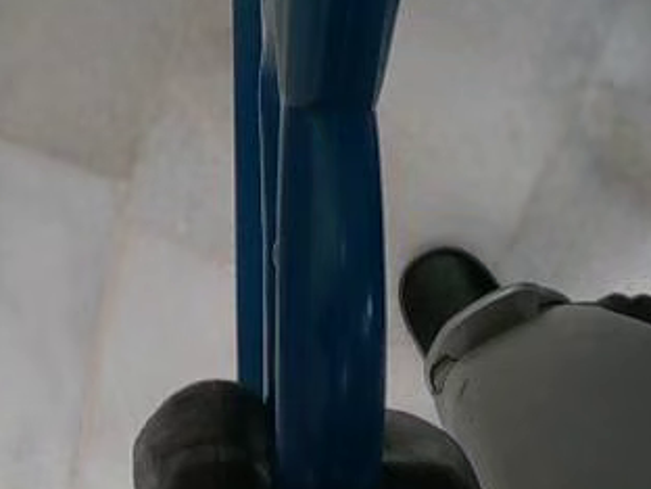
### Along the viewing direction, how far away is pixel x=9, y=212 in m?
About 0.633 m

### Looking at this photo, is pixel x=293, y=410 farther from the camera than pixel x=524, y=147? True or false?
False

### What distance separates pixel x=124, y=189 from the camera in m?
About 0.624 m

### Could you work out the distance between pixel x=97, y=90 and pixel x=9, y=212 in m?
About 0.115 m

